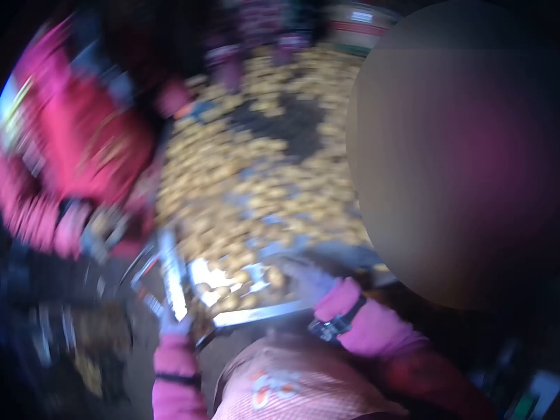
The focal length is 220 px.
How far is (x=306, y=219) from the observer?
54.3cm

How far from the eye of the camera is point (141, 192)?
549 millimetres

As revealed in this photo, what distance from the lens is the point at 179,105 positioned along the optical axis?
607mm

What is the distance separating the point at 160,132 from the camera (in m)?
0.59

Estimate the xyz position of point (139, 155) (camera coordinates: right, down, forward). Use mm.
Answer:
(-406, -159, 506)

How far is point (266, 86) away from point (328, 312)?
0.77m

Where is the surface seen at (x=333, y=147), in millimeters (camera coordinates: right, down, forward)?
(159, -193, 625)

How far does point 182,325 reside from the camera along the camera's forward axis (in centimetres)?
36.4

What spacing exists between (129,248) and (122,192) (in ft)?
0.55

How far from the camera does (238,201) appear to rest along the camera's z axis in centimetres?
55.4

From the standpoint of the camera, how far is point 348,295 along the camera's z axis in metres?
0.32

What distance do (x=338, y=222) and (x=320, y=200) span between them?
0.07 meters

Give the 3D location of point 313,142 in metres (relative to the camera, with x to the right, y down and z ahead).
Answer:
(0.100, -0.208, 0.631)

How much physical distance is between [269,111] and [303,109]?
0.13 metres

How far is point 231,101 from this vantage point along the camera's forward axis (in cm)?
67.5

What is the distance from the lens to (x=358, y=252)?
0.52 meters
